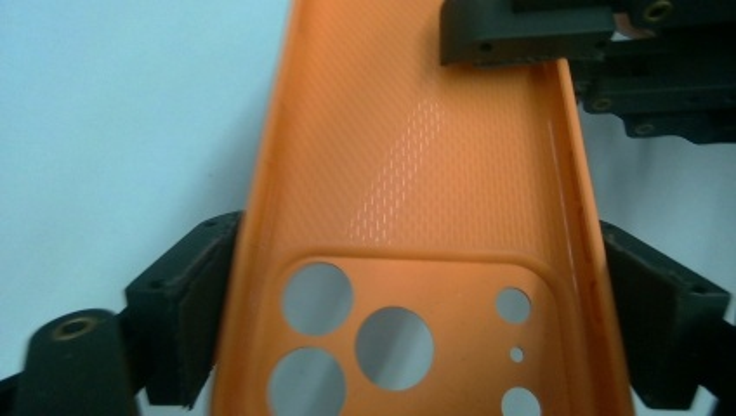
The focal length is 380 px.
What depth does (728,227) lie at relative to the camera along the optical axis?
0.638ft

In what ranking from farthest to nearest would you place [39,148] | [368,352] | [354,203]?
[39,148] → [368,352] → [354,203]

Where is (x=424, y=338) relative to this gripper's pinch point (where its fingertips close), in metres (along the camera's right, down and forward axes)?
(0.016, 0.052, 0.056)

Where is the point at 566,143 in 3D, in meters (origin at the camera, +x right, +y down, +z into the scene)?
(0.050, -0.017, 0.095)

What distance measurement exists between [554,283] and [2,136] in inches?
10.32

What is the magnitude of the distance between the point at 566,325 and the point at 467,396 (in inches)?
1.07

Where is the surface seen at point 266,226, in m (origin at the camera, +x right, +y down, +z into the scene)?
(-0.024, 0.004, 0.089)

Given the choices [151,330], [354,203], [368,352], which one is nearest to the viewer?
[151,330]

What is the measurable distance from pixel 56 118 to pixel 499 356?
0.241 metres

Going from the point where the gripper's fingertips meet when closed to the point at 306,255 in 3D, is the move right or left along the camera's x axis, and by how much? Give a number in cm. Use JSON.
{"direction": "left", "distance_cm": 2.4}

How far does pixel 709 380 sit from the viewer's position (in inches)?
2.56

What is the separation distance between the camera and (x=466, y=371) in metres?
0.079

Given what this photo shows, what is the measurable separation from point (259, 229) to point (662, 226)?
0.207 metres

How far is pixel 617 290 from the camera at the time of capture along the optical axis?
0.077m

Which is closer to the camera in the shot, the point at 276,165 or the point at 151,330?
the point at 151,330

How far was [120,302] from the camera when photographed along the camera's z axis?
169mm

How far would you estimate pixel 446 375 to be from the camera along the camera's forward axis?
0.079 meters

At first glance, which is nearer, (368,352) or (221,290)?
(221,290)

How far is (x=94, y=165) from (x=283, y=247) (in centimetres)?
16.1

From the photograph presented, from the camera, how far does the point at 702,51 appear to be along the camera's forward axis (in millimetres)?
99

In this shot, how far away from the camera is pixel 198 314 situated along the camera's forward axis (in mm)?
70

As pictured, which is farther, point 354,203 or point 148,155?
point 148,155

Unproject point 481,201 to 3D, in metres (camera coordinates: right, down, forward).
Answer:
(0.028, -0.002, 0.094)

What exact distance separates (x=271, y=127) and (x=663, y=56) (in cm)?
10.8

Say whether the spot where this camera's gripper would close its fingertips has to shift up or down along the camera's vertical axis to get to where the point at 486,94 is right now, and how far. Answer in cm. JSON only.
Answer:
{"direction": "up", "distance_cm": 3.9}

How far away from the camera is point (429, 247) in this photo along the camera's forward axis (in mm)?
89

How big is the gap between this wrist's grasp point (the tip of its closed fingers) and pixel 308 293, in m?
0.078
